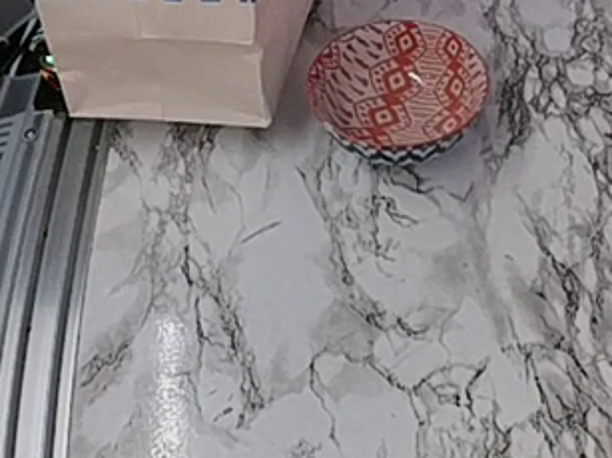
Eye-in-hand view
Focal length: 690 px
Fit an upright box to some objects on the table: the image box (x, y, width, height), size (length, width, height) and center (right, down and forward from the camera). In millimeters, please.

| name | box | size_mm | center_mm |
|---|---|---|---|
| red patterned bowl | [307, 20, 183, 145] | [115, 114, 54] | [60, -85, 462] |

